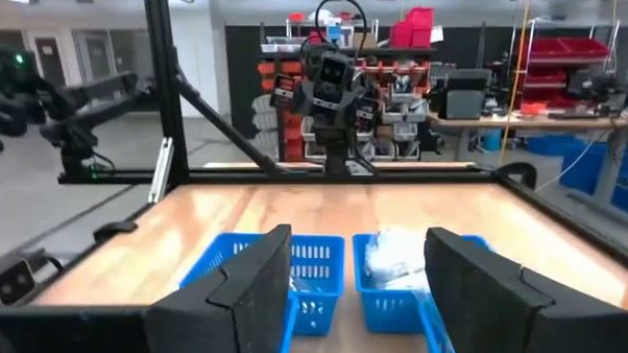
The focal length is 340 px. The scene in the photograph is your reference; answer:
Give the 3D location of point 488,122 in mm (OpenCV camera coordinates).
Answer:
(1110, -341, 2103)

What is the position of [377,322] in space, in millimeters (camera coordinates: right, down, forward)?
(60, 139, 316)

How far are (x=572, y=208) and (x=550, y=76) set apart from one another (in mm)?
1942

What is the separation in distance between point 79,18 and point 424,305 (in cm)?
563.6

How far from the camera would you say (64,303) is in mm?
377

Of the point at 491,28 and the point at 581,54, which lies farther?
the point at 491,28

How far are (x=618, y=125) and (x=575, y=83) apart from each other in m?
1.974

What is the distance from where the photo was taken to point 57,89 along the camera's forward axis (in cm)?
71.9

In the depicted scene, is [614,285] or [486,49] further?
[486,49]

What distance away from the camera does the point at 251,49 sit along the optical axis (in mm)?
3870

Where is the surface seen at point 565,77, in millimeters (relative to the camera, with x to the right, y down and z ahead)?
(2894, -1132, 3764)

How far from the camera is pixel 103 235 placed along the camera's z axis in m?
0.535

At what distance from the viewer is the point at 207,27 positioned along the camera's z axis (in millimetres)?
4489

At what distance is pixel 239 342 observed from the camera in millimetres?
61

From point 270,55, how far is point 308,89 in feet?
7.010

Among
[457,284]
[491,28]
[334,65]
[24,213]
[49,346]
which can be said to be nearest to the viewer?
[49,346]

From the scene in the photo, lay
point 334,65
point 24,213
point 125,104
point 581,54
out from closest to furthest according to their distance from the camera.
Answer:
1. point 334,65
2. point 125,104
3. point 24,213
4. point 581,54

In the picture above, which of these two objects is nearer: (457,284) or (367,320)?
(457,284)

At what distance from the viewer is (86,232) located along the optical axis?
93.93 inches

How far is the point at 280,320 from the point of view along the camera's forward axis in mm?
90

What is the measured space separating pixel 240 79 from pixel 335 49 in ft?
11.856

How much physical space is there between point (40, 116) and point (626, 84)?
3714 millimetres

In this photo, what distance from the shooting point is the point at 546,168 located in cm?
334.0
